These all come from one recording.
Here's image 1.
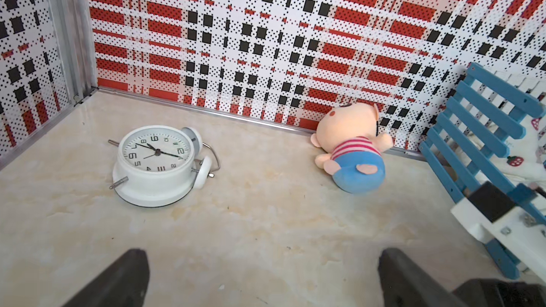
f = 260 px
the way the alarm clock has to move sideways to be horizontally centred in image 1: right.
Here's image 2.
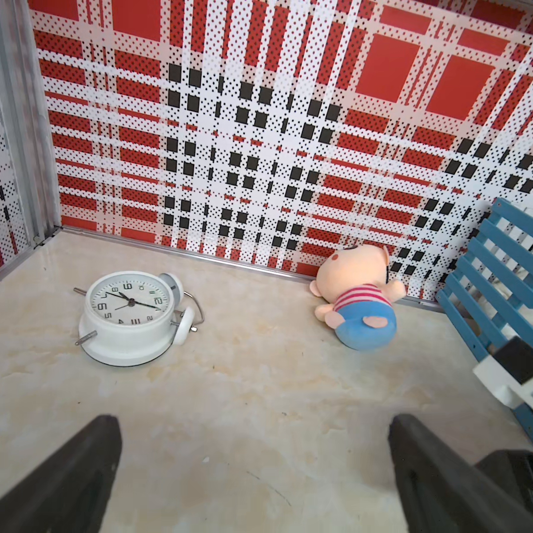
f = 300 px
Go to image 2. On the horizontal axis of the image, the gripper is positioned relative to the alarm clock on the right.
